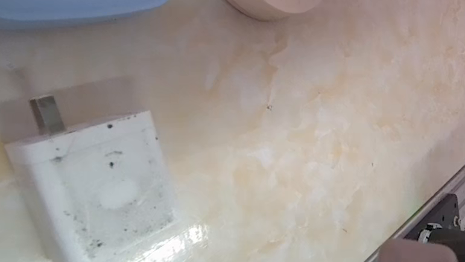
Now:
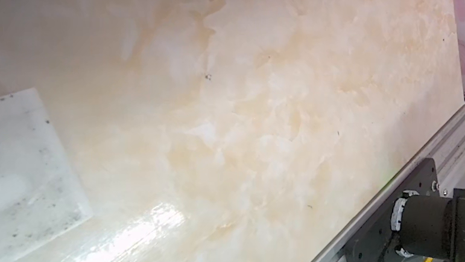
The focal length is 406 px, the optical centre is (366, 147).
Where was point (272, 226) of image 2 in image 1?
[311, 245]
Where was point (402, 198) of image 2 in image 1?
[426, 230]
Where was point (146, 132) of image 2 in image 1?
[218, 152]
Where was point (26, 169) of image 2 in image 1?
[139, 176]
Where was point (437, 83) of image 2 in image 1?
[462, 123]
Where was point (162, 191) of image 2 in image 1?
[226, 204]
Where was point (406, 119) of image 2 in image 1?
[432, 156]
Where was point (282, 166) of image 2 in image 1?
[323, 191]
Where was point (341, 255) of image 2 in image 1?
out of view
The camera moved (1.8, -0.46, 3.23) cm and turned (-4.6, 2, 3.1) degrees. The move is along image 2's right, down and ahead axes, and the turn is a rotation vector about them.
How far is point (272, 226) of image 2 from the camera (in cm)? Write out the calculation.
Match in image 1: (311, 245)
Lens distortion: small, but non-square pixels can throw off triangulation
Depth ≈ 31.0 cm
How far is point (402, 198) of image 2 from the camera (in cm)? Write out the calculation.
Match in image 1: (426, 230)
Lens distortion: small, but non-square pixels can throw off triangulation
Depth ≈ 45.1 cm
